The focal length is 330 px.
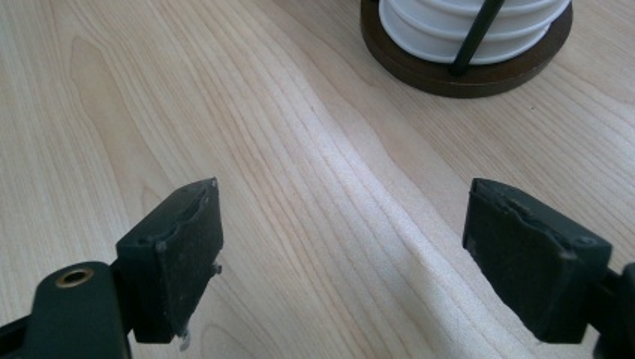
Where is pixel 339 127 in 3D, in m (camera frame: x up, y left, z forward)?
(0.026, -0.011, 0.165)

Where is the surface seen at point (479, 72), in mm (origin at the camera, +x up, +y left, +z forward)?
(52, -79, 157)

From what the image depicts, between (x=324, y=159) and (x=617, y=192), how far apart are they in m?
0.130

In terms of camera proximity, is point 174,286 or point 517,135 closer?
point 174,286

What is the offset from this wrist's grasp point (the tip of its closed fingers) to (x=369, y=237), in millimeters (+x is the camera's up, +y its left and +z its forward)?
(-19, -14, 31)

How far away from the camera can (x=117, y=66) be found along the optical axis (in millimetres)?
196

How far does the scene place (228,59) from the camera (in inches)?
7.47

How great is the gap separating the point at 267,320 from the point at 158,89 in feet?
0.464

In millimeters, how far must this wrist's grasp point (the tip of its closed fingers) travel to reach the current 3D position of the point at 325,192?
41

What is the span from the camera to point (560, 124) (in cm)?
15.5

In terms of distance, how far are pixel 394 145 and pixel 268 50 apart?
0.094m

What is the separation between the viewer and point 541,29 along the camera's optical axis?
0.146 metres

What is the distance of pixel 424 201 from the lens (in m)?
0.147

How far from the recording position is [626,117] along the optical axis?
0.503 feet

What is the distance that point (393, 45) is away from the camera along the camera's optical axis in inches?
6.60

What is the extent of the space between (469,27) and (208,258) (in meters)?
0.136

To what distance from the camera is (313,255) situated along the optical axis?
0.143 meters

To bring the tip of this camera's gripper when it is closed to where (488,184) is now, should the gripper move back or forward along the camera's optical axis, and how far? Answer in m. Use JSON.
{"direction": "back", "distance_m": 0.025}

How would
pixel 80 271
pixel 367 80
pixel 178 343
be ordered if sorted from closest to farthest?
pixel 80 271
pixel 178 343
pixel 367 80

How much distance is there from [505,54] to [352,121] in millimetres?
78

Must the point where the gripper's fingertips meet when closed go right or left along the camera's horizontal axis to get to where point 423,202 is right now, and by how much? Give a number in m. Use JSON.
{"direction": "right", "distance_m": 0.039}

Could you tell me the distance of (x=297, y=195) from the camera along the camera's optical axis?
154mm

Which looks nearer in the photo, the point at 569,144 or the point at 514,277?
the point at 514,277

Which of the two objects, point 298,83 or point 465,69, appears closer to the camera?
point 465,69

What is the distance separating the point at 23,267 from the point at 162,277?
14.3 cm

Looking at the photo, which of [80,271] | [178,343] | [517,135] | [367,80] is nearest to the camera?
[80,271]

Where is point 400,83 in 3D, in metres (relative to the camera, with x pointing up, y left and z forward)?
(0.051, -0.044, 0.172)
